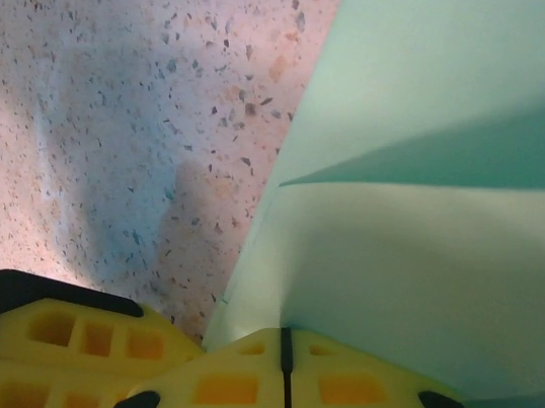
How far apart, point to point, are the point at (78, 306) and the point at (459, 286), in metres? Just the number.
0.09

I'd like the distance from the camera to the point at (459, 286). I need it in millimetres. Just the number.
64

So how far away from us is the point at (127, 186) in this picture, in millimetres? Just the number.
129

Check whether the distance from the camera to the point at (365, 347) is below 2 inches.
No

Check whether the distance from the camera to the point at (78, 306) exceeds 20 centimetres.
No

